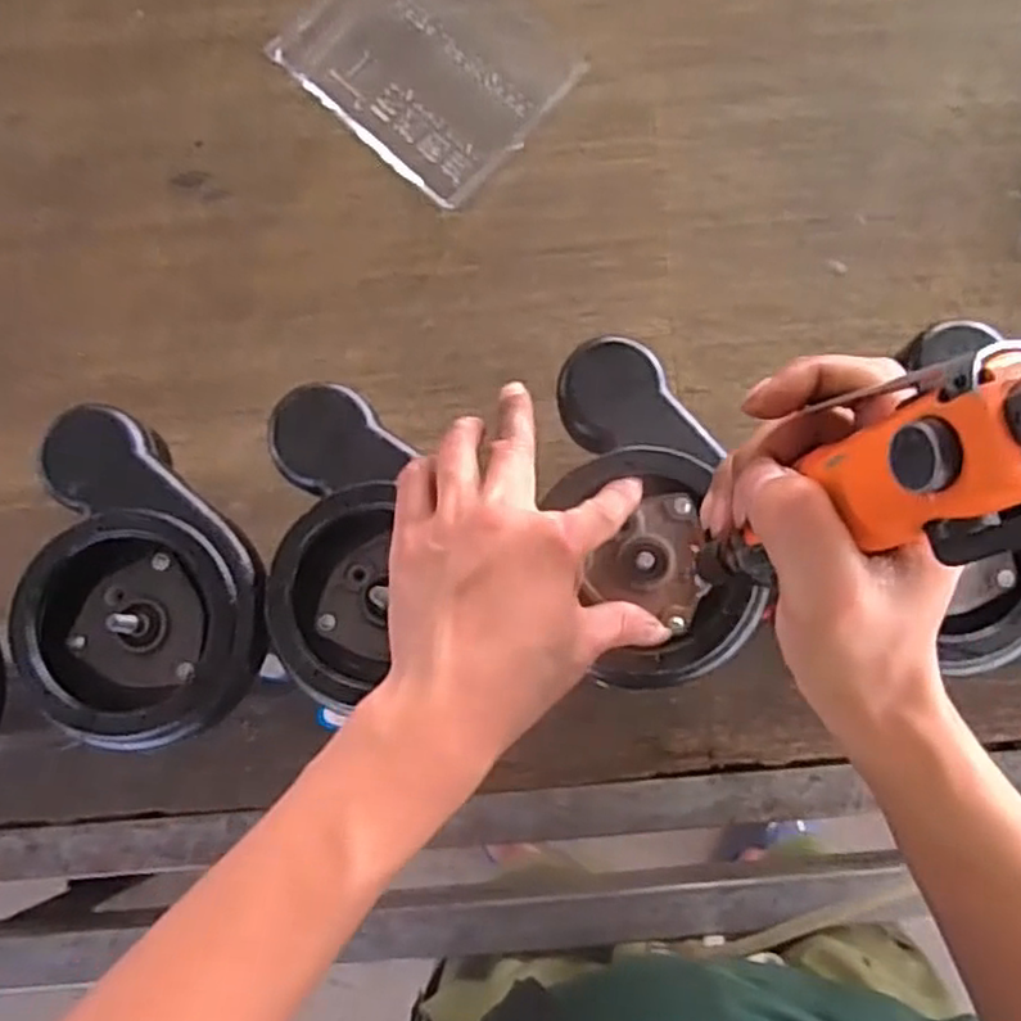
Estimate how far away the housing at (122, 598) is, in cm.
43.1
